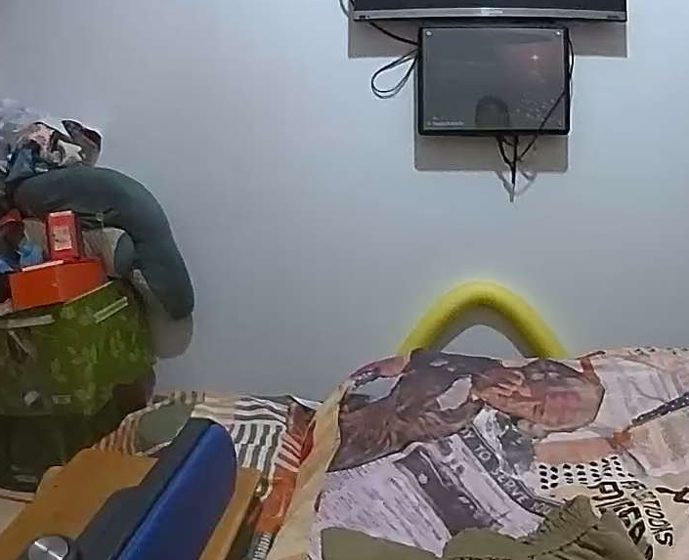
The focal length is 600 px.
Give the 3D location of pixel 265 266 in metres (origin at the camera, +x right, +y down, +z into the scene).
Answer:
(-0.235, -0.039, 1.766)

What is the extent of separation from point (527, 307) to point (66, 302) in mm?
1252

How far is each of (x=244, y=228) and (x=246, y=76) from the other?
0.437 metres

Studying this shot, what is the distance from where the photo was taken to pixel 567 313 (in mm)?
1649

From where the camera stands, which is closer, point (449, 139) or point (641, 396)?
point (641, 396)

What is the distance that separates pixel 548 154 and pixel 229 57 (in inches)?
37.84

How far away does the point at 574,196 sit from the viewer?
5.145ft

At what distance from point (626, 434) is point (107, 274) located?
139.1cm

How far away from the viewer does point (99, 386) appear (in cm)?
149.7

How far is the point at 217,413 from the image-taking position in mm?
1147

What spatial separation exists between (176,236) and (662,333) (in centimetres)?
150.4

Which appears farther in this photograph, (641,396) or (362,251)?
(362,251)

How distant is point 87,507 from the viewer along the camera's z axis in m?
0.779

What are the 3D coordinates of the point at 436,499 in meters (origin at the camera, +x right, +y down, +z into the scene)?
(0.109, 0.285, 0.735)

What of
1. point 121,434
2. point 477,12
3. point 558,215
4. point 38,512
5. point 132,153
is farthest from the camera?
point 132,153

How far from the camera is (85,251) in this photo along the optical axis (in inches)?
63.10

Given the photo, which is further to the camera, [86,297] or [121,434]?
[86,297]

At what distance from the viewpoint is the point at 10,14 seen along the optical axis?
5.733ft

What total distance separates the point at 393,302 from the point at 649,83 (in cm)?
96.8

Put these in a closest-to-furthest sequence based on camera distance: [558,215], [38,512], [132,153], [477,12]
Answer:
[38,512] < [477,12] < [558,215] < [132,153]

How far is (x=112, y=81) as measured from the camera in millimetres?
1727

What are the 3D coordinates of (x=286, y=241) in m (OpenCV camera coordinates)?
(-0.169, -0.109, 1.738)

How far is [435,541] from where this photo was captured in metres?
0.674
